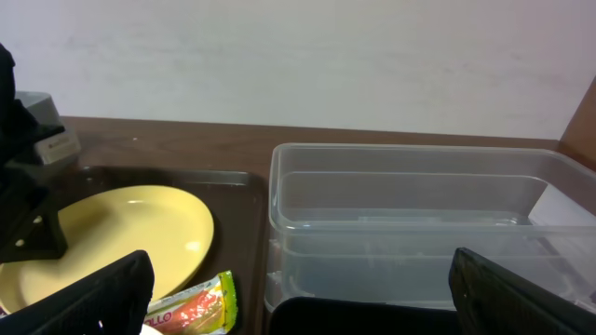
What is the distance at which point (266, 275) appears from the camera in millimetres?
290

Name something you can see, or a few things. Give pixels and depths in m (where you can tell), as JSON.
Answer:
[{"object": "plate", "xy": [130, 232], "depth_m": 0.337}, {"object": "tub", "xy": [420, 223]}, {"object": "wrapper", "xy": [191, 307], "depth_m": 0.251}]

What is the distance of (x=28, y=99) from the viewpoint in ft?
1.419

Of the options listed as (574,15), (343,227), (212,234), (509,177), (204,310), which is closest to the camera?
(343,227)

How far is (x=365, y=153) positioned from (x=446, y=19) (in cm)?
36.0

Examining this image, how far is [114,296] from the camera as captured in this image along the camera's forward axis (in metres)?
0.077

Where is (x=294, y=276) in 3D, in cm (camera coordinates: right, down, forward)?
(0.0, 9.3, 25.4)

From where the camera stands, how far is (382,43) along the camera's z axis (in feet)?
1.777

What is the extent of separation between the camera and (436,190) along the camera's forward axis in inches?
14.60

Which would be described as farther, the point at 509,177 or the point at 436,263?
the point at 509,177

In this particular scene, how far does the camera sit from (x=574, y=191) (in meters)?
0.331

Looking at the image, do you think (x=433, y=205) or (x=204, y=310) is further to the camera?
(x=433, y=205)

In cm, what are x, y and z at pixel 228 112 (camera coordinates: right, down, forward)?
(-13.4, -10.9, 60.8)

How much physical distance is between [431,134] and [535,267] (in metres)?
0.390

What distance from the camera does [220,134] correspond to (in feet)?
1.883

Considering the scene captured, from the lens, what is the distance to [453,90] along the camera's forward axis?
581mm

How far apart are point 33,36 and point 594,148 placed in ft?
3.461

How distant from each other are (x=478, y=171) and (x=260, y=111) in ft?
1.306
